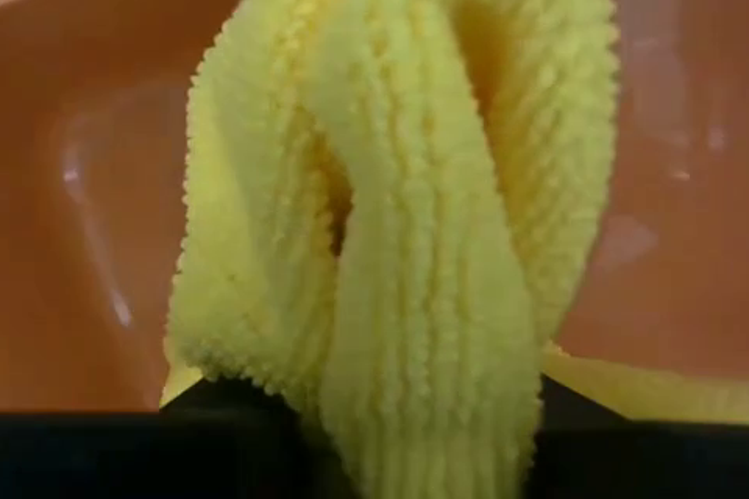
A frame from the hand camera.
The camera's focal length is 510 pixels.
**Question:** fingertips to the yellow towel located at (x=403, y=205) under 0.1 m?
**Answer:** Yep.

